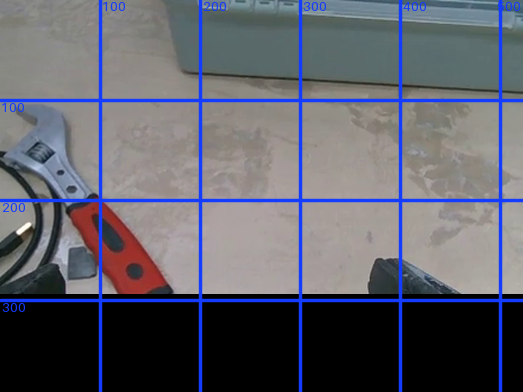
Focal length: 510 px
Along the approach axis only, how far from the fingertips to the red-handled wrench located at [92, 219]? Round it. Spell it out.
Seventeen centimetres.
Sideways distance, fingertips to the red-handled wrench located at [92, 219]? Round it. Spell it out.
Twelve centimetres left.
